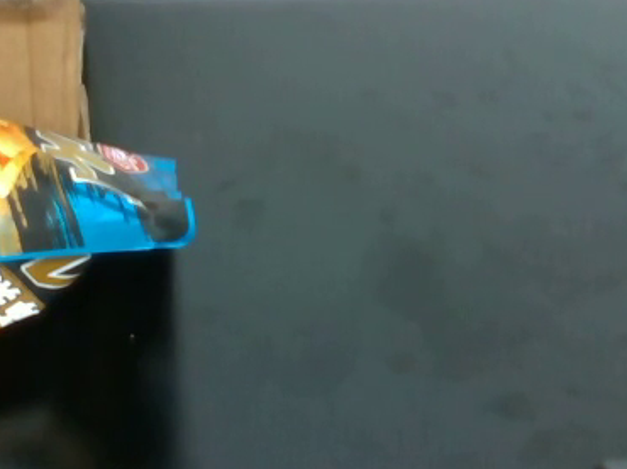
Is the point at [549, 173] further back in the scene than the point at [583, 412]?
yes
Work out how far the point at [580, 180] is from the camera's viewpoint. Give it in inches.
20.6 inches
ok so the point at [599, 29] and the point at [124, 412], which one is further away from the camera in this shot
the point at [599, 29]
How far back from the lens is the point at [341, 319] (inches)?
17.0 inches
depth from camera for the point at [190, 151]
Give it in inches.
19.9 inches
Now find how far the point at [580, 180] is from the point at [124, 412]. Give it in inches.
10.4 inches
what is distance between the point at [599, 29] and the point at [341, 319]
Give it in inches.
12.1 inches
